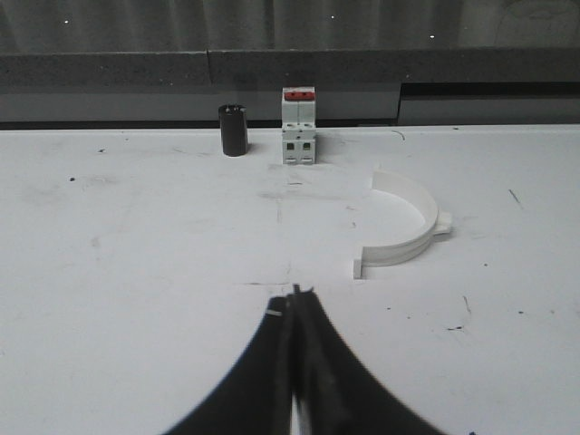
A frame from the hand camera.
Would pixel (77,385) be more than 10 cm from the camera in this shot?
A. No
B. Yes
B

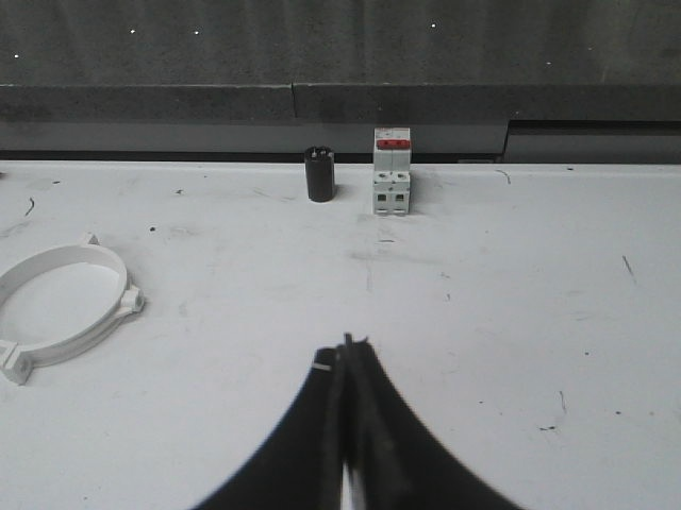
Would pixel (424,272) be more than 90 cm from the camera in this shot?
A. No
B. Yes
A

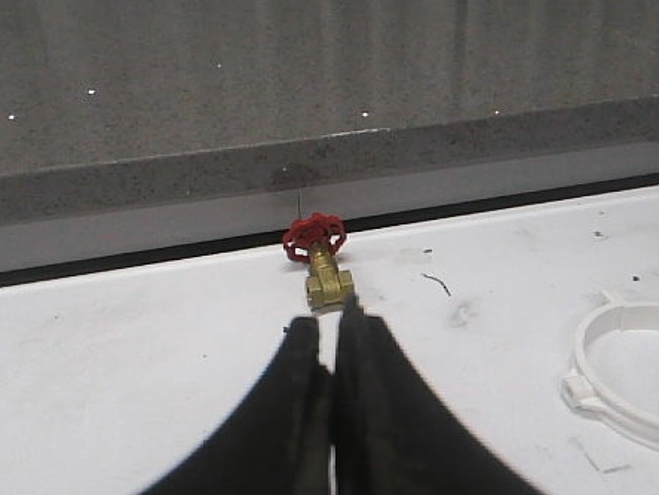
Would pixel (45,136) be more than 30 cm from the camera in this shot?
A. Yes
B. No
A

